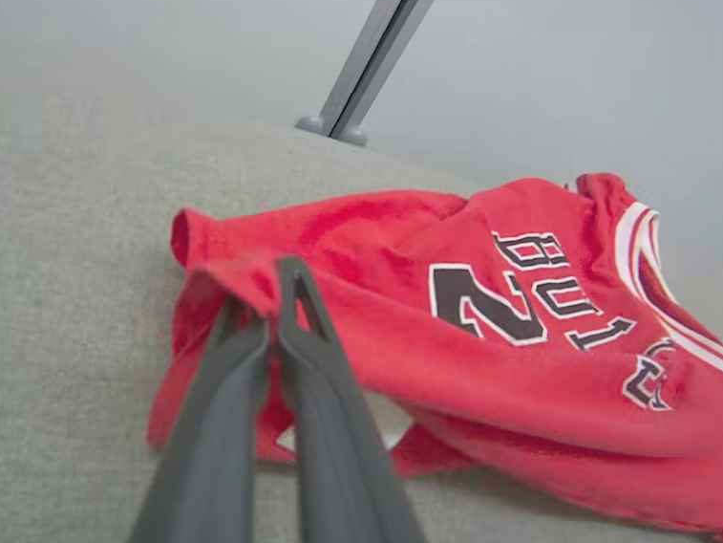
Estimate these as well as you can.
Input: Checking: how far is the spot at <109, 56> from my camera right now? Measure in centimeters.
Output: 51.4cm or so.
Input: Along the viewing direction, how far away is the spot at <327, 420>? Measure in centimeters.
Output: Its depth is about 6.8cm.
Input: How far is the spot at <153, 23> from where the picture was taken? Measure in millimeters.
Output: Looks like 500mm.
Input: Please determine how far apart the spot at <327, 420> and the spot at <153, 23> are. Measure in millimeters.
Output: I get 584mm.
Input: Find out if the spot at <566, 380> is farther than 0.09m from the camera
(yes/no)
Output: Yes.
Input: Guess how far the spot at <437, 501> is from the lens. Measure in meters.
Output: About 0.187m.
